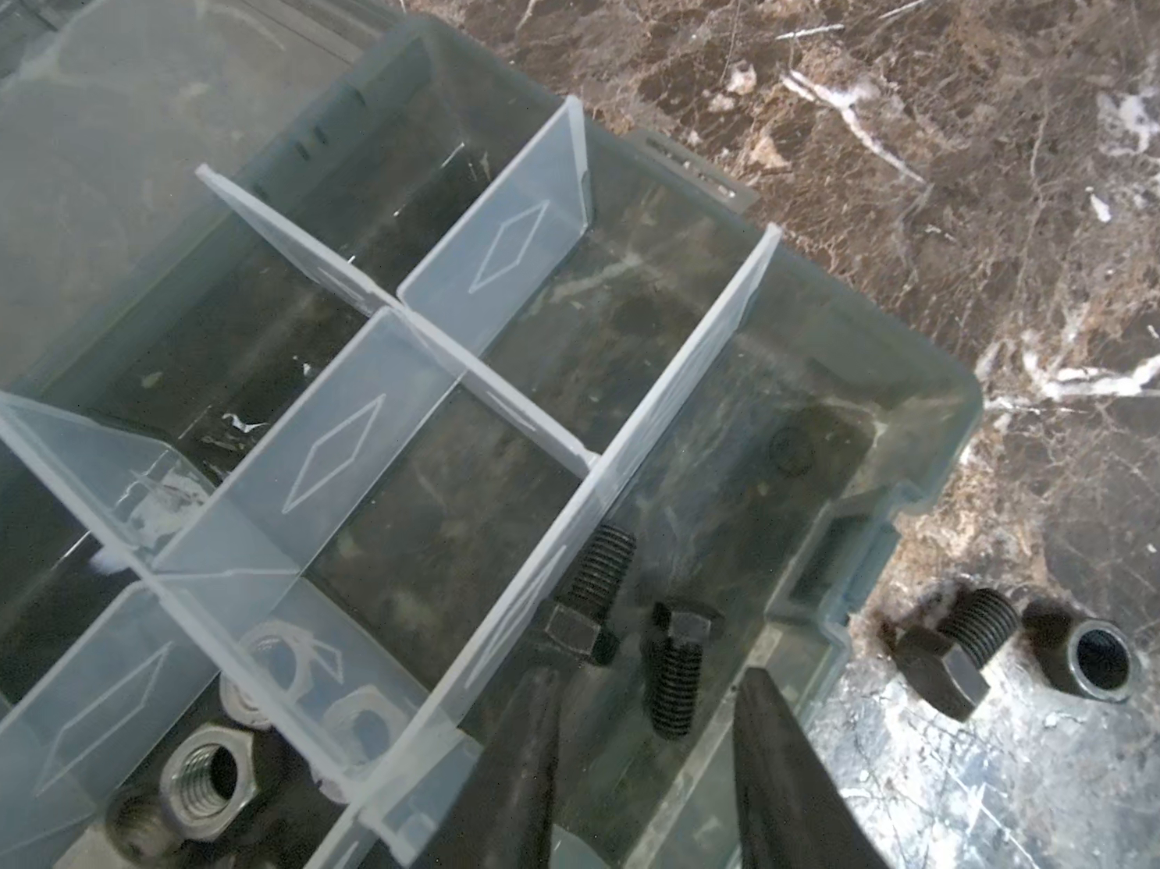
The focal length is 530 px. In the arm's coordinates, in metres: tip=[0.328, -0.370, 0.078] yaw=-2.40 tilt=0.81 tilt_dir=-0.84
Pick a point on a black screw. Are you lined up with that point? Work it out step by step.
Black screw: at (677, 682)
Spot straight below the gripper: (645, 657)
Offset right in the image ≈ 0.009 m
Offset up in the image ≈ -0.004 m
Image right, in the arm's axes = (cos(yaw), sin(yaw)) = (cos(-2.40), sin(-2.40)) = (-0.737, -0.675)
Image up, in the arm's axes = (-sin(yaw), cos(yaw)) = (0.675, -0.737)
Move = offset right × image right + offset up × image up = 0.009 × (-0.737, -0.675) + (-0.004) × (0.675, -0.737) = (-0.009, -0.003) m
Goal = tip + move = (0.328, -0.370) + (-0.009, -0.003) = (0.319, -0.373) m
Length of the move = √((-0.009)² + (-0.003)²) = 0.009 m
Lined up (within 0.02 m)? 0.009 < 0.02, so yes
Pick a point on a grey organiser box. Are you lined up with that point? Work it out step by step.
Grey organiser box: at (937, 410)
Spot straight below the gripper: (645, 657)
Offset right in the image ≈ 0.078 m
Offset up in the image ≈ 0.059 m
Image right, in the arm's axes = (cos(yaw), sin(yaw)) = (cos(-2.40), sin(-2.40)) = (-0.737, -0.675)
Image up, in the arm's axes = (-sin(yaw), cos(yaw)) = (0.675, -0.737)
Move = offset right × image right + offset up × image up = 0.078 × (-0.737, -0.675) + 0.059 × (0.675, -0.737) = (-0.018, -0.096) m
Goal = tip + move = (0.328, -0.370) + (-0.018, -0.096) = (0.310, -0.466) m
Length of the move = √((-0.018)² + (-0.096)²) = 0.098 m
Lined up (within 0.02 m)? 0.098 ≥ 0.02, so no
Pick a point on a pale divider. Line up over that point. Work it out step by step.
Pale divider: at (681, 370)
Spot straight below the gripper: (645, 657)
Offset right in the image ≈ 0.009 m
Offset up in the image ≈ 0.065 m
Image right, in the arm's axes = (cos(yaw), sin(yaw)) = (cos(-2.40), sin(-2.40)) = (-0.737, -0.675)
Image up, in the arm's axes = (-sin(yaw), cos(yaw)) = (0.675, -0.737)
Move = offset right × image right + offset up × image up = 0.009 × (-0.737, -0.675) + 0.065 × (0.675, -0.737) = (0.037, -0.054) m
Goal = tip + move = (0.328, -0.370) + (0.037, -0.054) = (0.365, -0.424) m
Length of the move = √(0.037² + (-0.054)²) = 0.065 m
Lined up before the move (within 0.02 m)? 0.065 ≥ 0.02, so no
